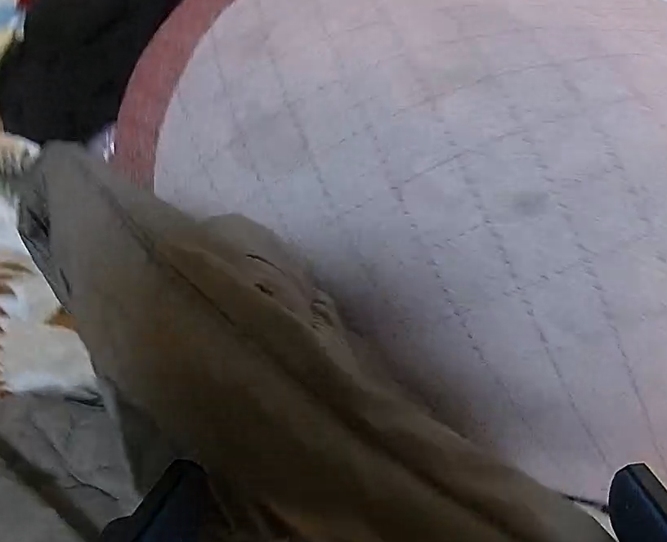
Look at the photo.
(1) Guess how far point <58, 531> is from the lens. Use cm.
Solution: Looks like 22.8 centimeters.
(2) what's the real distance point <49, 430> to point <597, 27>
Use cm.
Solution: Around 42.8 centimeters, point to point.
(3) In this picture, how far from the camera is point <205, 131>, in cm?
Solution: Around 29.4 centimeters.
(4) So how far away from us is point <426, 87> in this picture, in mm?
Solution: It's about 242 millimeters away.
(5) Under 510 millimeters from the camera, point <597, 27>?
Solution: yep
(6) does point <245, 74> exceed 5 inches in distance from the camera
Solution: yep
